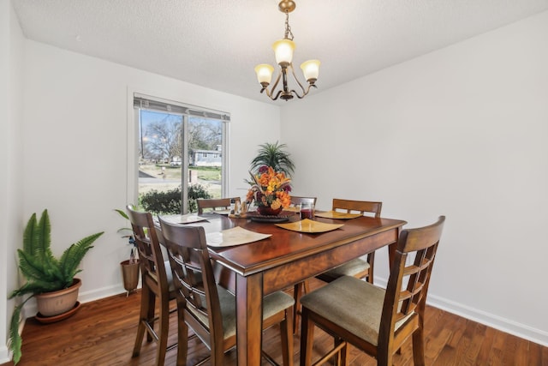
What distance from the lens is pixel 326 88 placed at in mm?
3215

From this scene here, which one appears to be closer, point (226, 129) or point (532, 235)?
point (532, 235)

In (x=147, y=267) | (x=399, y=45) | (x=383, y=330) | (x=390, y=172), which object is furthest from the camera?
(x=390, y=172)

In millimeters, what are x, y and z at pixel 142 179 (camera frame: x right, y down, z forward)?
(-1549, -40, 2773)

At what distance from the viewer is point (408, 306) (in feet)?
3.50

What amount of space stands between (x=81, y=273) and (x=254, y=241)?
7.35 feet

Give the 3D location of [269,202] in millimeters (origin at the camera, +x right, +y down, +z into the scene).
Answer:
(-33, 137, 1637)

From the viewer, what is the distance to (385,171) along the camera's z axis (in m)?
2.66

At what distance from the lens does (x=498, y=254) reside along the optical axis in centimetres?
195

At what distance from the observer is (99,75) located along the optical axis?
2391 mm

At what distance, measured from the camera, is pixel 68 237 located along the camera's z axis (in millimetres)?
2252

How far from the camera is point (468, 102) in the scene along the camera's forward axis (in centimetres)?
209

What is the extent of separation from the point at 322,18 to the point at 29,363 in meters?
3.14

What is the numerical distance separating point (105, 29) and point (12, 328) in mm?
2263

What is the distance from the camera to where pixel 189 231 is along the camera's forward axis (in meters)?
0.91

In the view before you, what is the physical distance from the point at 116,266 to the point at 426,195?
3.29 m

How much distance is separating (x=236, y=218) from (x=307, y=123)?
7.45 ft

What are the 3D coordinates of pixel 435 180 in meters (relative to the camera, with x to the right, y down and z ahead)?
(1.57, -0.02, 2.28)

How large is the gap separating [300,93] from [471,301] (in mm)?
3026

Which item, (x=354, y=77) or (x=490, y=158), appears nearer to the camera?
(x=490, y=158)

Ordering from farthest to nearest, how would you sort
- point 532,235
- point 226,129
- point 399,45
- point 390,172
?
point 226,129 > point 390,172 > point 399,45 > point 532,235

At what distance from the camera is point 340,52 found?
2285mm

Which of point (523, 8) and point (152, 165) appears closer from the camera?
point (523, 8)
